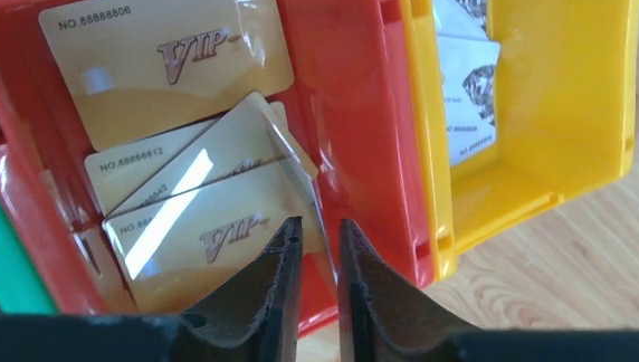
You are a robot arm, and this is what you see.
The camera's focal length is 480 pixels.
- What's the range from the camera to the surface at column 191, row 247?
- The camera is separated from the surface at column 191, row 247 by 0.215 metres.
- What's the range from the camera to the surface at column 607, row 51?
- The camera is separated from the surface at column 607, row 51 by 0.210 metres.
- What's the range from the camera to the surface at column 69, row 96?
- The camera is separated from the surface at column 69, row 96 by 0.177 metres.
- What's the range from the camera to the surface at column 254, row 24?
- The camera is separated from the surface at column 254, row 24 by 0.198 metres.
